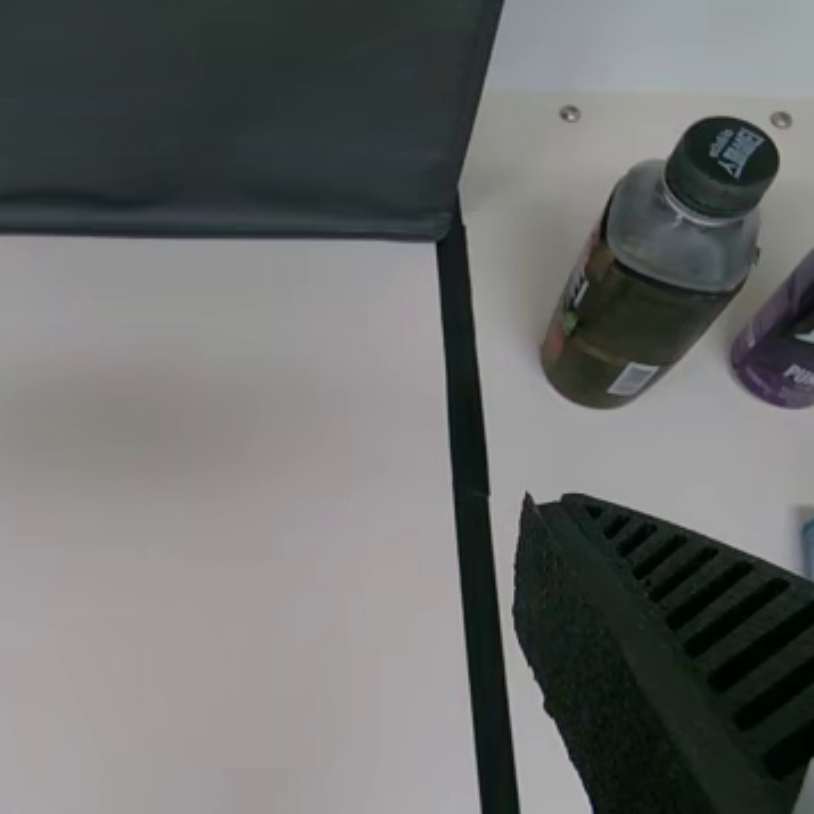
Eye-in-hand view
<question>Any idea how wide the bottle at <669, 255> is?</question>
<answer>Roughly 65 mm</answer>
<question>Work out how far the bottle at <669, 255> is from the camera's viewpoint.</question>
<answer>Roughly 383 mm</answer>
